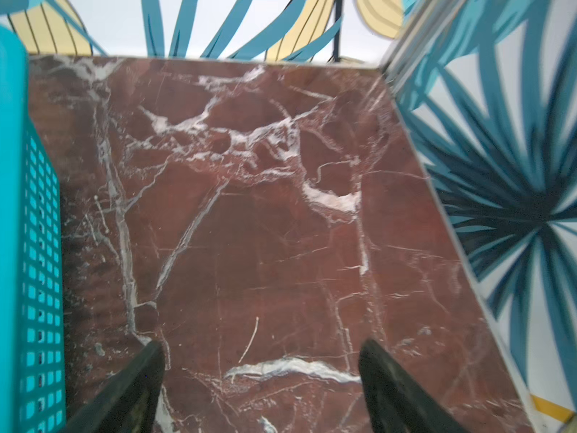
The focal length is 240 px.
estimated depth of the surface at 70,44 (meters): 0.257
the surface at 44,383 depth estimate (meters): 0.120
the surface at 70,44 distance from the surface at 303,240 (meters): 0.346
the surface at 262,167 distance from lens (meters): 0.260
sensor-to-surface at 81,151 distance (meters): 0.214
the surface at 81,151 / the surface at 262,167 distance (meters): 0.180
